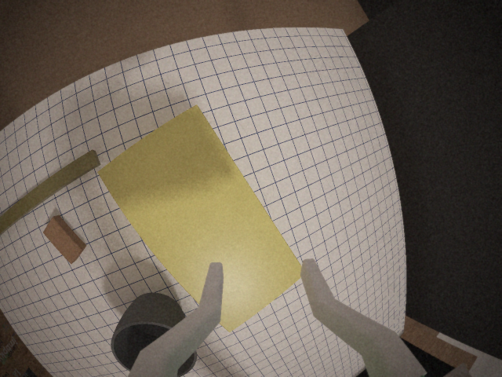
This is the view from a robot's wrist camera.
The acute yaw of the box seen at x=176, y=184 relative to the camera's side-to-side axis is 56 degrees.
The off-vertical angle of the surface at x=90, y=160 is 89 degrees.
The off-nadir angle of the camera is 19 degrees.
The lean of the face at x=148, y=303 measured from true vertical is 8 degrees.
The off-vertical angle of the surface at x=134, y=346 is 7 degrees.
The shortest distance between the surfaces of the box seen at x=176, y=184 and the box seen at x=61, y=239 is 0.082 meters.
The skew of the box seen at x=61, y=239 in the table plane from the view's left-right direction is 45 degrees.
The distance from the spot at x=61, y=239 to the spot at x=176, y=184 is 0.158 meters.
